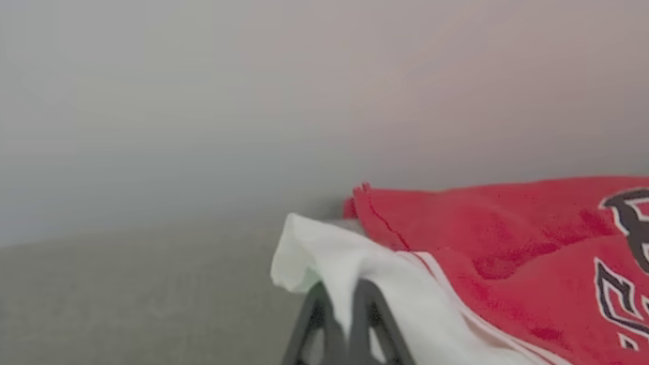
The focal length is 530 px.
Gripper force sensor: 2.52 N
- Point column 529, row 126 or point column 271, row 46: which one is farther away from the camera?
- Of point column 529, row 126 and point column 271, row 46, the one with the larger depth is point column 529, row 126.
- What's the depth of the pale wall at column 93, row 5 in this frame (cm)?
- The distance from the camera to the pale wall at column 93, row 5 is 34.5 centimetres.
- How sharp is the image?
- The image is rather soft and blurry, especially in the plain background.
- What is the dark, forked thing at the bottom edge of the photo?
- The gripper's jaws
- how far apart point column 529, row 126 and the pale wall at column 93, row 5
[cm]
- The pale wall at column 93, row 5 lies at a distance from point column 529, row 126 of about 33.1 centimetres.
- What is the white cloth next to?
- The white cloth is next to a red cloth with dark lettering.
- Distance of point column 9, row 329 from the lens (cm)?
- In this image, the depth of point column 9, row 329 is roughly 25.2 centimetres.
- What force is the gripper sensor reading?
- 2.52 N
